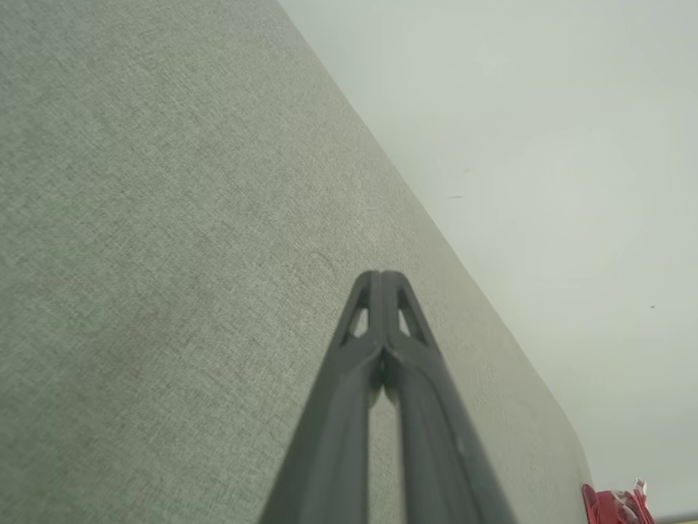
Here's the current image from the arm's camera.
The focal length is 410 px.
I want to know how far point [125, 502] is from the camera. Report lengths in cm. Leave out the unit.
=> 13.0
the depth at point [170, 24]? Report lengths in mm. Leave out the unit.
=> 237
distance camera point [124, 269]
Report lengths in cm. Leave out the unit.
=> 15.6
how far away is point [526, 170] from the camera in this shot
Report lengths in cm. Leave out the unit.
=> 60.9
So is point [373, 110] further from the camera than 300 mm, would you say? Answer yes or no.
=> Yes.
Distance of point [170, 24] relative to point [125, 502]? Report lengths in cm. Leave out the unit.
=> 24.1
